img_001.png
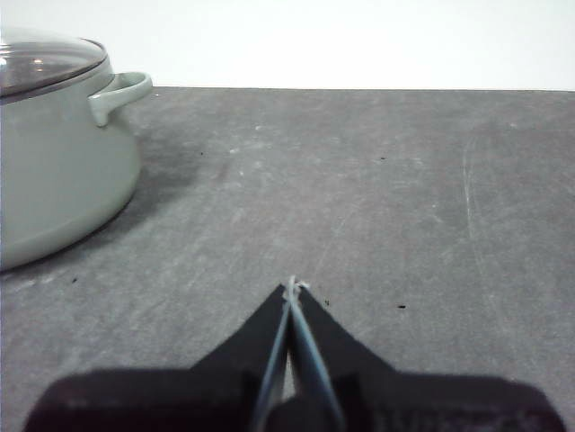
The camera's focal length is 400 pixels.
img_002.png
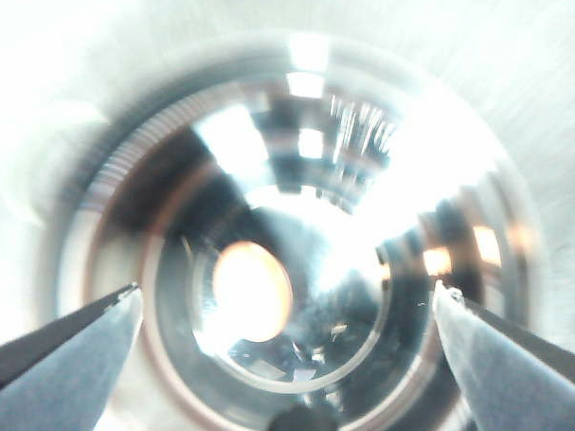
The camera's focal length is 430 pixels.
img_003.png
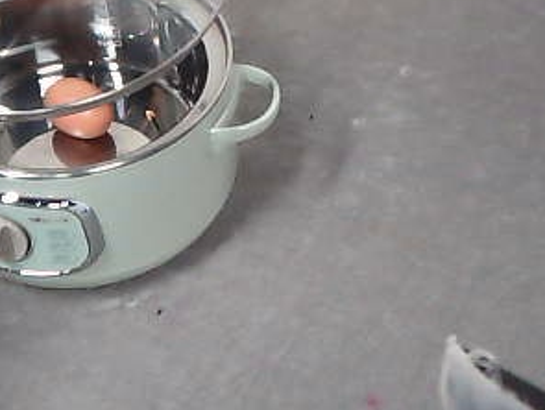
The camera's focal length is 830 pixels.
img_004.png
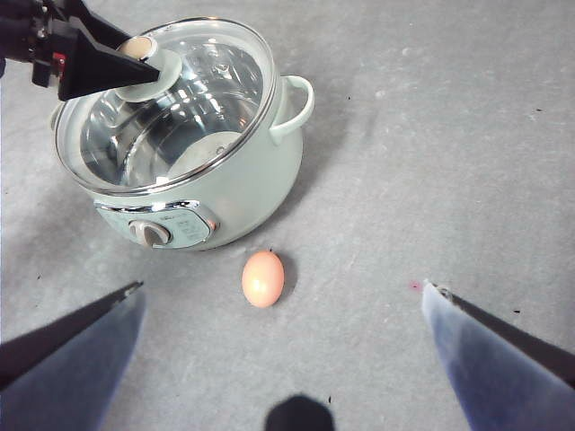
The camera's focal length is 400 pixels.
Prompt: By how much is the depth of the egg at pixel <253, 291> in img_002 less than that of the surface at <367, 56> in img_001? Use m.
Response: 0.396 metres.

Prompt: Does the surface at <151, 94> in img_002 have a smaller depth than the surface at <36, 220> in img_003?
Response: Yes.

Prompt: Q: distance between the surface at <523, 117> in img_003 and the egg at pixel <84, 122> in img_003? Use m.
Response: Approximately 0.375 metres.

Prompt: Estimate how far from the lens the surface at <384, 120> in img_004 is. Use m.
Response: Approximately 0.506 metres.

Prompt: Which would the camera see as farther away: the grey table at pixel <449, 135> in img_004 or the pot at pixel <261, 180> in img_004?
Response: The grey table.

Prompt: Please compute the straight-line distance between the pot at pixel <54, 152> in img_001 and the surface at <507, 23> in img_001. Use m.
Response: Approximately 0.666 metres.

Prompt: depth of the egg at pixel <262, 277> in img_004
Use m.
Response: Approximately 0.398 metres.

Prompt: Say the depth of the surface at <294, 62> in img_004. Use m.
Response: Approximately 0.598 metres.

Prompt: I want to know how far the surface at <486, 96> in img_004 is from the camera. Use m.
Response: Approximately 0.489 metres.

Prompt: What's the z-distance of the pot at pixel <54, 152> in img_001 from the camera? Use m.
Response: Approximately 0.291 metres.

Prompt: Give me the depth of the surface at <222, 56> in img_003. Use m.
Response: Approximately 0.572 metres.

